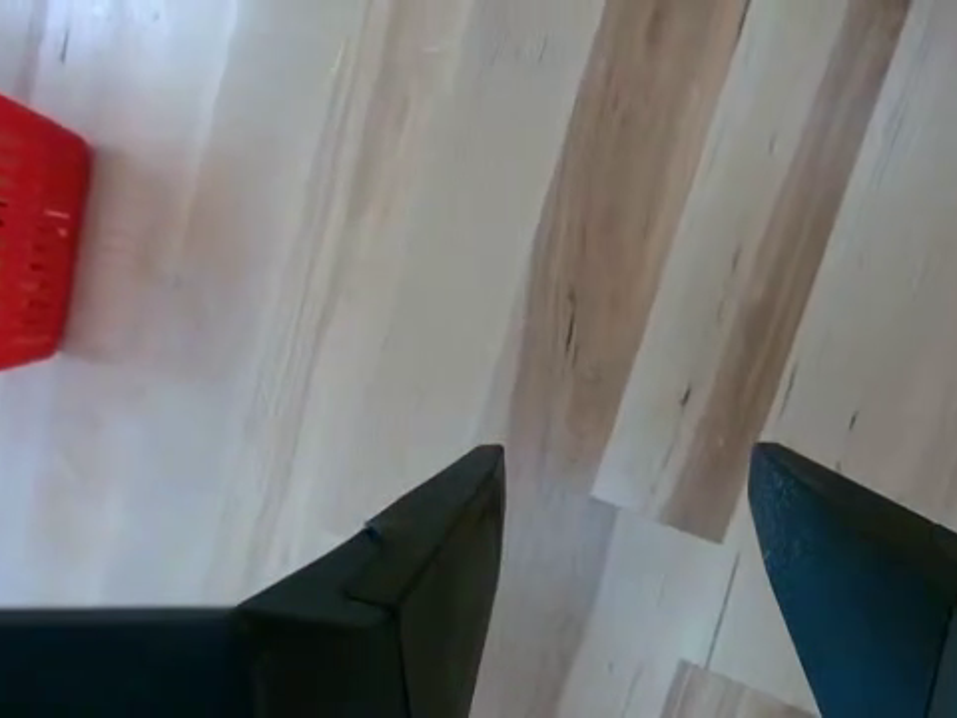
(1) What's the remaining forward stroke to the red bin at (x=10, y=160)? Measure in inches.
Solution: That'd be 5.3 in.
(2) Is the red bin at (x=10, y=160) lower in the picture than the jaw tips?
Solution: No.
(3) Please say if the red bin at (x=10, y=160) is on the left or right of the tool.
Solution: From what I can see, left.
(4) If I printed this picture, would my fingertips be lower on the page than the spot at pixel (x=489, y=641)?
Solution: No.
